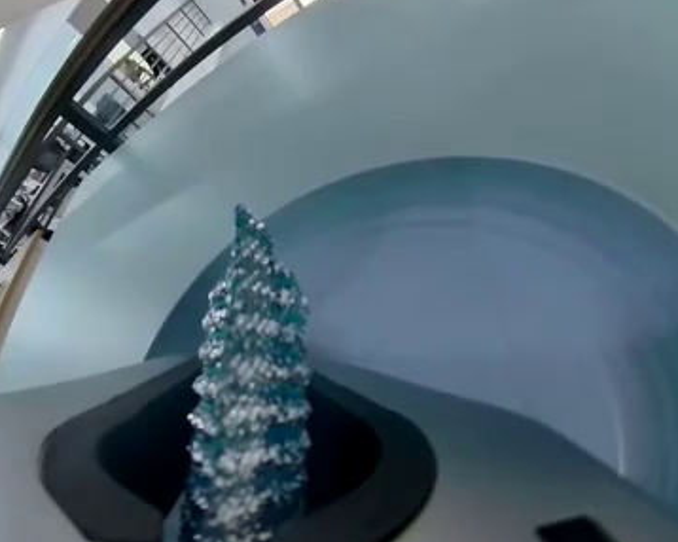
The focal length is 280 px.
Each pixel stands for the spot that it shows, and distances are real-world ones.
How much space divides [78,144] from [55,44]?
3.227m

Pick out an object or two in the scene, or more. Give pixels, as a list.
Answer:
- plate (542, 302)
- sparkly teal scrubber (249, 378)

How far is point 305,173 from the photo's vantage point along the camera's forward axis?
20.3 centimetres

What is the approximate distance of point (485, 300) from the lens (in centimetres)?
11.8

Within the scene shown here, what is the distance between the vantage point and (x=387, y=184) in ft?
0.433

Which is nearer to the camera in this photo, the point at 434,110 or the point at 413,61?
the point at 434,110

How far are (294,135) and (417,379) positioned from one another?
206 millimetres

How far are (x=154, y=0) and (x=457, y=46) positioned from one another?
648 millimetres

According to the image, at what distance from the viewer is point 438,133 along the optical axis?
170mm

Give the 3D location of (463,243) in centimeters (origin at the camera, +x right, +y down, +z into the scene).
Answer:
(5.4, -1.0, 12.7)

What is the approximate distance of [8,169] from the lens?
553mm

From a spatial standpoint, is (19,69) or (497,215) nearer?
(497,215)

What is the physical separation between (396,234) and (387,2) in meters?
0.334

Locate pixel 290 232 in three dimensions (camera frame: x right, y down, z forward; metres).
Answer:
(-0.025, -0.020, 0.151)

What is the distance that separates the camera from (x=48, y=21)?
180.8 centimetres

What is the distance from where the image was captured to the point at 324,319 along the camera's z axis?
0.142m

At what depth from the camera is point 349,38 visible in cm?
26.9
